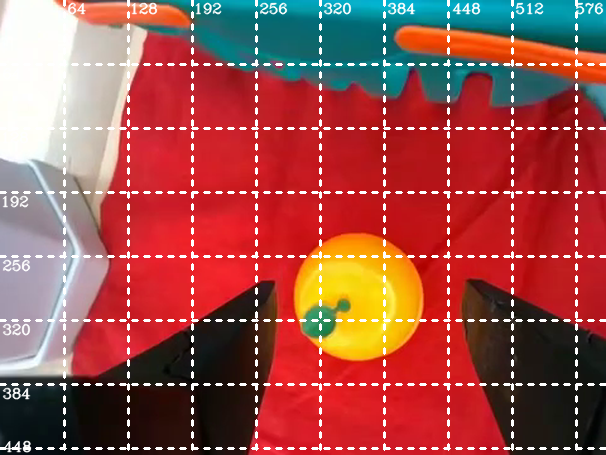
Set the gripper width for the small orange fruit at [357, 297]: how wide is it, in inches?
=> 2.0
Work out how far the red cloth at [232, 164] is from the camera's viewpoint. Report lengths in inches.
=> 8.6
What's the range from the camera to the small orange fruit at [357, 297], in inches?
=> 6.0
